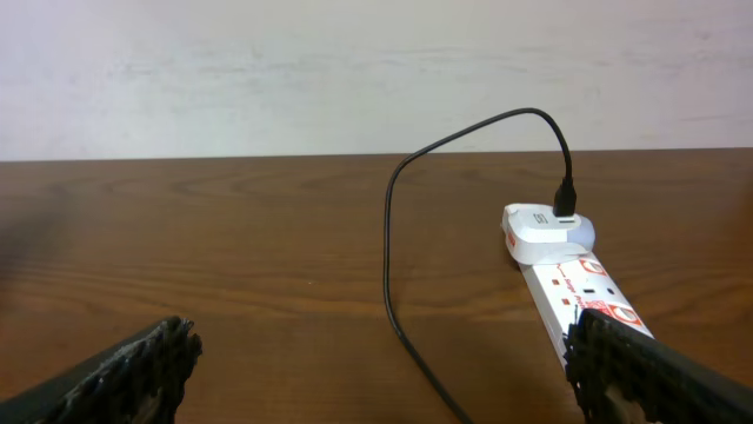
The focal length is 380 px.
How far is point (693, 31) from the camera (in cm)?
49.8
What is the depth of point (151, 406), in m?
0.076
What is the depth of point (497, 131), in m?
0.584
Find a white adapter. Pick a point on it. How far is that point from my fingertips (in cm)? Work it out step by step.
Where the fingertips would meet: pixel (372, 350), depth ≈ 9.5 cm
White adapter: pixel (550, 239), depth ≈ 31.9 cm
Forward = object depth − fingertip depth = 31.9 − 9.5 = 22.4 cm
Right of the fingertips ≈ 14.8 cm
Down from the fingertips ≈ -1.0 cm
Total distance = √(forward² + right² + down²) = √(22.4² + 14.8² + (-1.0)²) = 26.9 cm
